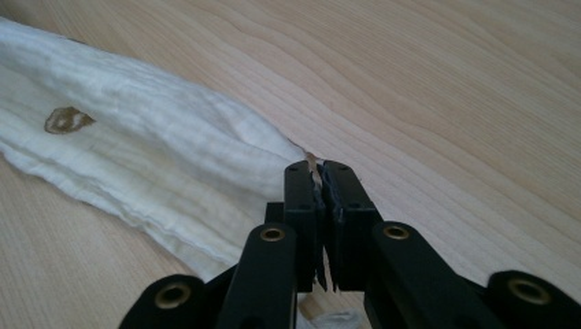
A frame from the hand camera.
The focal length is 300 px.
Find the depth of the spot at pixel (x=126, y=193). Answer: 14.3 cm.
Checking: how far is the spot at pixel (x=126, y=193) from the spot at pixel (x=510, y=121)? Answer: 21.3 cm.
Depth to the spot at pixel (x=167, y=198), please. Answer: 13.7 cm.
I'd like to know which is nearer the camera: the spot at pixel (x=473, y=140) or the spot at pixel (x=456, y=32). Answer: The spot at pixel (x=473, y=140).
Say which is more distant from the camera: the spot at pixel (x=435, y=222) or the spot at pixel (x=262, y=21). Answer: The spot at pixel (x=262, y=21).
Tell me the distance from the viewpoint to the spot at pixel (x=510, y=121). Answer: 17.2 cm.
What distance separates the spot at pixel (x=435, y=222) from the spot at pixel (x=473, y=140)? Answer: 5.8 cm.
